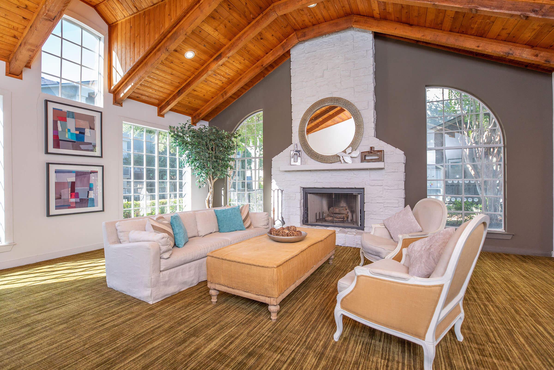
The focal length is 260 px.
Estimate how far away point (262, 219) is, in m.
4.305
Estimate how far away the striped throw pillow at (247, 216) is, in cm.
415.2
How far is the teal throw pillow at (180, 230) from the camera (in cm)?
302.1
